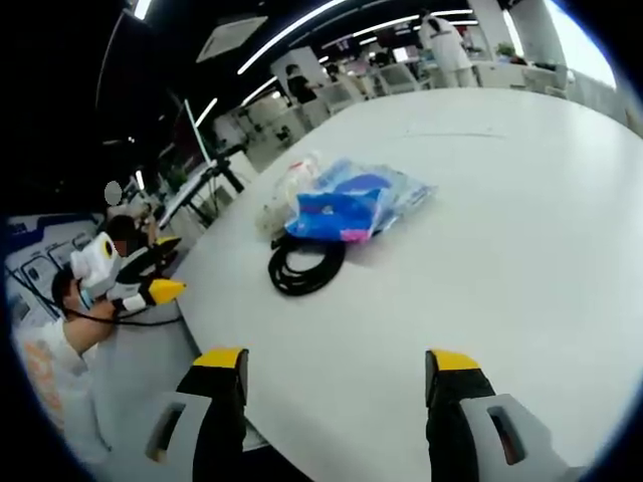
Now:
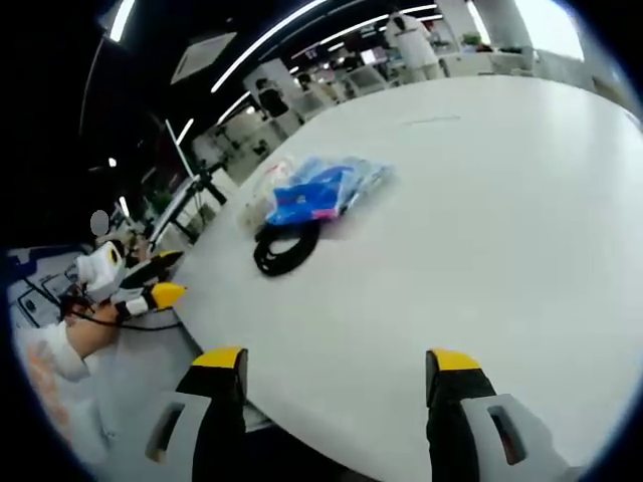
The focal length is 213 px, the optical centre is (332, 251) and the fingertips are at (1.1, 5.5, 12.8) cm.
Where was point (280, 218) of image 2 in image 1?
[303, 228]
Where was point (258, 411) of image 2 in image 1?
[256, 433]
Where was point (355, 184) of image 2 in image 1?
[391, 203]
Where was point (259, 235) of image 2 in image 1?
[276, 242]
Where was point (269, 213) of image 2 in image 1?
[290, 220]
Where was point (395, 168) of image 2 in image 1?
[437, 189]
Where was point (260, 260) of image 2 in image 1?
[275, 274]
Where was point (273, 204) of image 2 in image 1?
[295, 211]
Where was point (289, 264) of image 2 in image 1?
[309, 286]
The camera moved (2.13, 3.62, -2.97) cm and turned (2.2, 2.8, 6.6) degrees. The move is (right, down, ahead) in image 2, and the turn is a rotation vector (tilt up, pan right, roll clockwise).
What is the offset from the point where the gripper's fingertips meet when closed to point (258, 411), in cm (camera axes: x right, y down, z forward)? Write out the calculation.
Same point in image 1: (256, 433)
Lens distortion: too large to triangulate
Depth ≈ 16.2 cm
Right of the camera ≈ -7.5 cm
Down from the camera ≈ 16.4 cm
From the fingertips = (right, down, depth) - fingertips = (-7.5, 16.4, 16.2) - (1.1, 5.5, 12.8) = (-8.6, 10.9, 3.4) cm
Is that point where the fingertips would close? no
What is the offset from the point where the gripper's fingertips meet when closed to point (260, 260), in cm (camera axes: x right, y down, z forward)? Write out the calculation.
Same point in image 1: (275, 274)
Lens distortion: small
Without the rotation = (275, 274) rotated by (-2.2, -2.8, -6.6) degrees = (267, 290)
Disparity in y = 290 - 260 = 30 px
Pixels from centre = 290 - 251 = 39 px
Depth = (focal length × move down - pixels from centre × move ahead) / disparity = (213 × 3.62 - 39 × (-2.97)) / 30 = (771.06 - (-115.83)) / 30 = 886.89 / 30 = 29.6 cm
Right of the camera ≈ -10.4 cm
Down from the camera ≈ 1.4 cm
From the fingertips = (right, down, depth) - fingertips = (-10.4, 1.4, 29.6) - (1.1, 5.5, 12.8) = (-11.5, -4.1, 16.8) cm
Is that point where the fingertips would close? no
